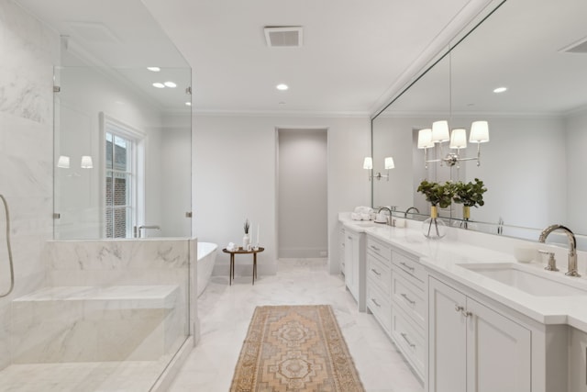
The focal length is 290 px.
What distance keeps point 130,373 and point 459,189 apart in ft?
8.09

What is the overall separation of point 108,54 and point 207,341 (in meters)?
2.45

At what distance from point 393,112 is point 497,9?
1.83m

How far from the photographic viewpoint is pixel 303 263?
522 centimetres

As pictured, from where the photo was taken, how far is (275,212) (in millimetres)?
4570

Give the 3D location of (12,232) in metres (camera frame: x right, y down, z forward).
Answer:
(-1.77, 0.23, 1.83)

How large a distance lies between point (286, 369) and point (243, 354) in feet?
1.24

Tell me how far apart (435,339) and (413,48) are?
234 cm

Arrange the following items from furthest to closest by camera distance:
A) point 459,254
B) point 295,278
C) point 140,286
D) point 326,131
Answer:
point 326,131, point 295,278, point 140,286, point 459,254

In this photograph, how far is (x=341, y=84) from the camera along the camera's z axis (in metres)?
3.49

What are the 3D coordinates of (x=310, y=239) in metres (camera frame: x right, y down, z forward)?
(0.33, 0.85, 5.69)

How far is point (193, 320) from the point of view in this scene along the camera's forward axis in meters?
2.34

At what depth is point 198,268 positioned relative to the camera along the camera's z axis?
3.27m

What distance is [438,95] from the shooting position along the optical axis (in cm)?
257

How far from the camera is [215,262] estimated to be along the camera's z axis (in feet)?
14.9

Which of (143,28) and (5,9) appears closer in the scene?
(5,9)

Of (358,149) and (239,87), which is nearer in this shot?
(239,87)

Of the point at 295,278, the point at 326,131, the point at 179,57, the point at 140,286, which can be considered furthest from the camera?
the point at 326,131

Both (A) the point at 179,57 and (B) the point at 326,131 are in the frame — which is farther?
(B) the point at 326,131

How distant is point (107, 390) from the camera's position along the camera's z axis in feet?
5.01

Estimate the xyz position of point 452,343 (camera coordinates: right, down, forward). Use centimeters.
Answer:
(71, 66, 129)

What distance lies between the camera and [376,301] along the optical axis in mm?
2662

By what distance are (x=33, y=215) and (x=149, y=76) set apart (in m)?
1.32
